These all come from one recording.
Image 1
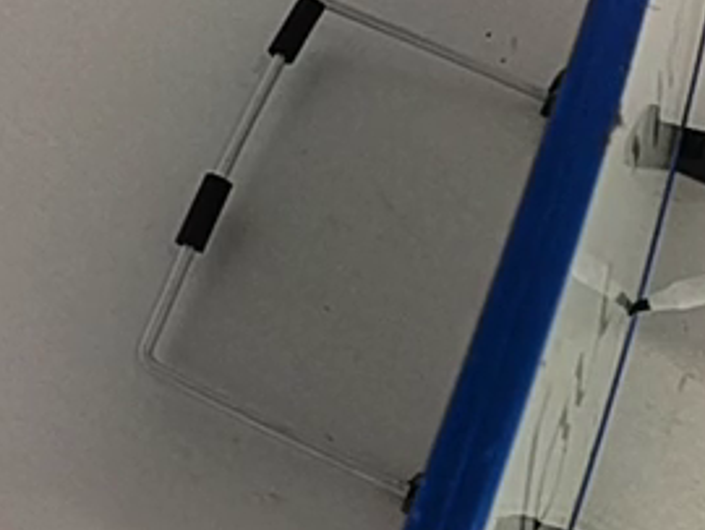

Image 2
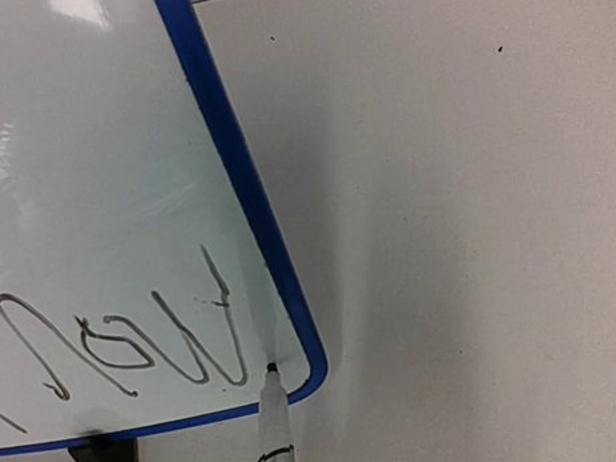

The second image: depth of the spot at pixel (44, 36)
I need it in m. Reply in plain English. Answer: Its depth is about 0.073 metres.
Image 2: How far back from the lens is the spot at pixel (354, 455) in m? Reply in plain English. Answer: Approximately 0.157 metres.
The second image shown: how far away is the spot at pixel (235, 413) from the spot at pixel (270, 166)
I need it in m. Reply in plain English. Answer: The distance is about 0.142 metres.
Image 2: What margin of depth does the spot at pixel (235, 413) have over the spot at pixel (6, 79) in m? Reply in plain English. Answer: Roughly 0.081 metres.
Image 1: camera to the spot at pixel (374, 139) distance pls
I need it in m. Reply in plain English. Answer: It's about 0.328 metres away.
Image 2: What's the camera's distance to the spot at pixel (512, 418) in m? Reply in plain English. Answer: Estimated at 0.152 metres.
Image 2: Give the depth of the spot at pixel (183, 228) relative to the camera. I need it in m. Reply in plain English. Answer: 0.105 metres or so.
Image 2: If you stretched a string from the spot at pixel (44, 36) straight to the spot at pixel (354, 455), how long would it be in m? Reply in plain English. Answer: ~0.163 metres
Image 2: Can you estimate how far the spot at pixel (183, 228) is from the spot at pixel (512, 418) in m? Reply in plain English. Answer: Close to 0.136 metres.
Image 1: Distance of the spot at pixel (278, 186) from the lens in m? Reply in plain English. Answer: It's 0.321 metres away.
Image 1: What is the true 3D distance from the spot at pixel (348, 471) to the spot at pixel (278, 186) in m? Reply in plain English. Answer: Close to 0.105 metres.
